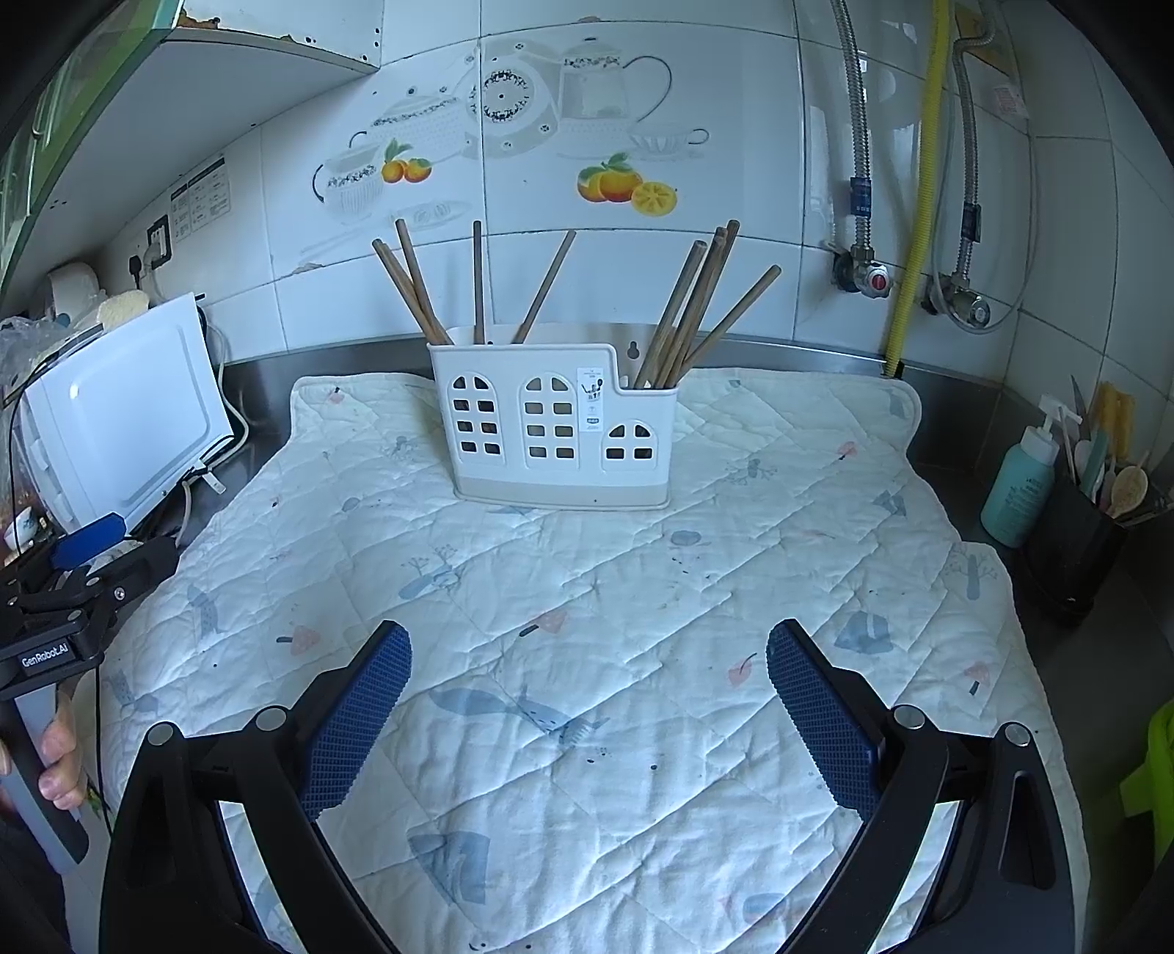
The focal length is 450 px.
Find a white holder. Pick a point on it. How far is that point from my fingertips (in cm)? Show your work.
Where the fingertips would meet: pixel (589, 623), depth ≈ 12.9 cm
White holder: pixel (544, 425), depth ≈ 34.5 cm
Ahead = object depth − fingertip depth = 34.5 − 12.9 = 21.6 cm
Right of the fingertips ≈ -3.3 cm
Down from the fingertips ≈ -9.3 cm
Straight-line distance = √(ahead² + right² + down²) = √(21.6² + (-3.3)² + (-9.3)²) = 23.7 cm
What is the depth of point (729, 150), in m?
0.330
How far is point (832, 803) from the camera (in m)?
0.167
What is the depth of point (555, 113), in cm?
33.0
